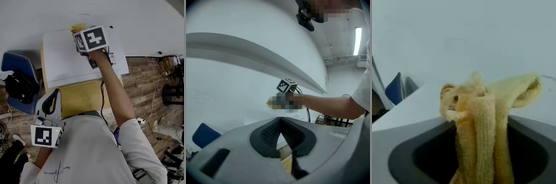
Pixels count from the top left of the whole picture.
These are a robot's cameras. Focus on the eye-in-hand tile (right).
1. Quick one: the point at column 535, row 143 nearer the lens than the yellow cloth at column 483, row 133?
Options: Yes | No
Yes
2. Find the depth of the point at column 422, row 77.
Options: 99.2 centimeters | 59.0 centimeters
59.0 centimeters
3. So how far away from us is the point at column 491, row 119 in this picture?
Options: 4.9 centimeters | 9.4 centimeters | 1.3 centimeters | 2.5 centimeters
9.4 centimeters
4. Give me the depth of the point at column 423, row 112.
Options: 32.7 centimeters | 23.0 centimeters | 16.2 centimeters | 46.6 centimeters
23.0 centimeters
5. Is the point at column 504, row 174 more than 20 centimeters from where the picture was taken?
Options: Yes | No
No
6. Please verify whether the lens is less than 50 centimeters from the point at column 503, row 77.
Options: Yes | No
Yes
